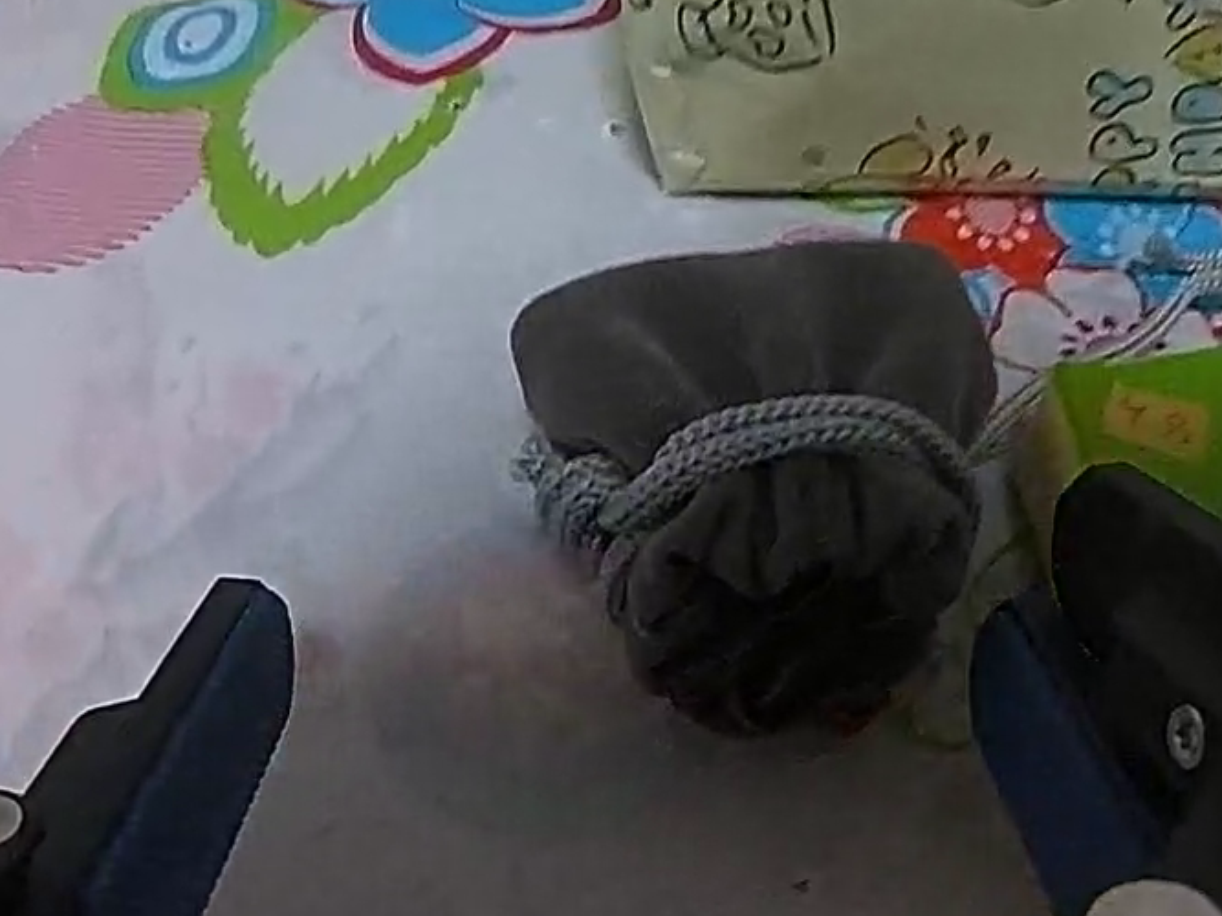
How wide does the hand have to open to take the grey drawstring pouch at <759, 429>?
4.7 cm
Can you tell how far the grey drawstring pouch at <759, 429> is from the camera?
11.1 cm
